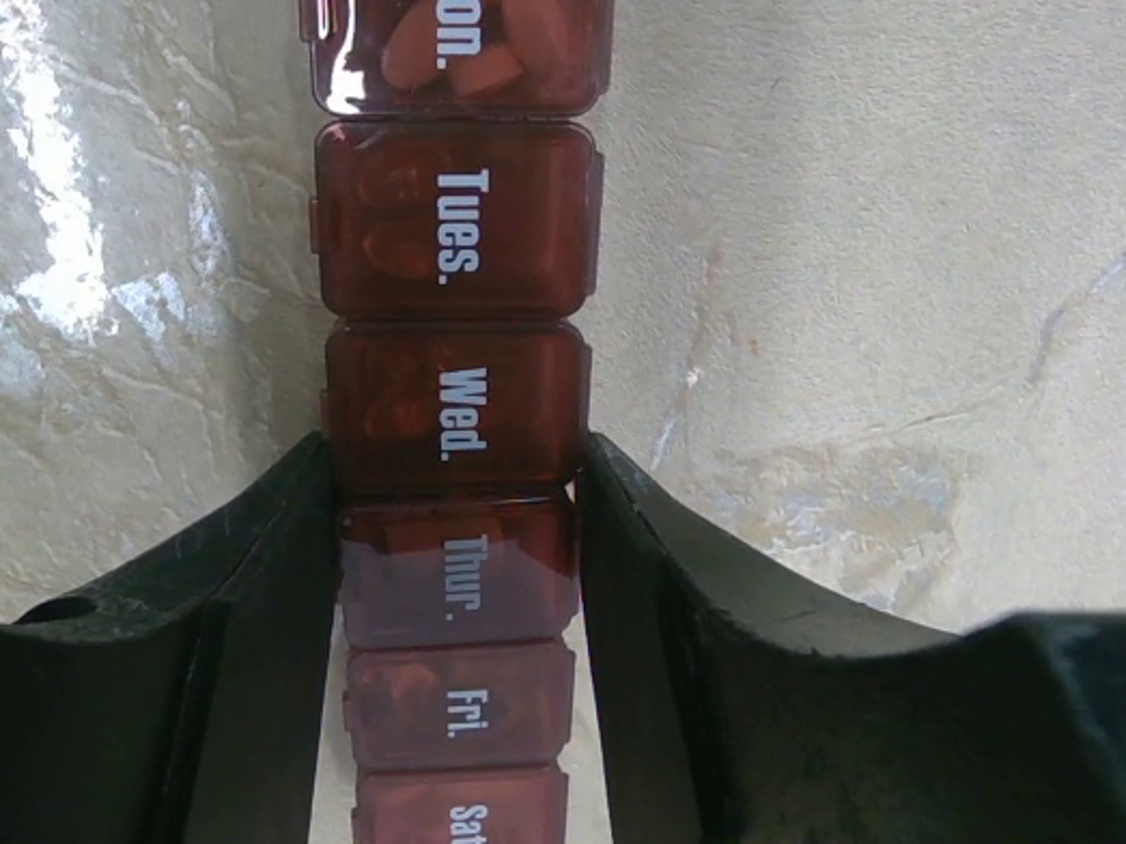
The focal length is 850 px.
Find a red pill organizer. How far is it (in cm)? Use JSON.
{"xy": [453, 1], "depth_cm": 10.8}
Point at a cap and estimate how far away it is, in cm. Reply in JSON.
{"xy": [442, 410], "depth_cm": 12.6}
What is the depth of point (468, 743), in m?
0.149
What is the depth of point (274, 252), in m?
0.138
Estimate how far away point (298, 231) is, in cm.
13.8
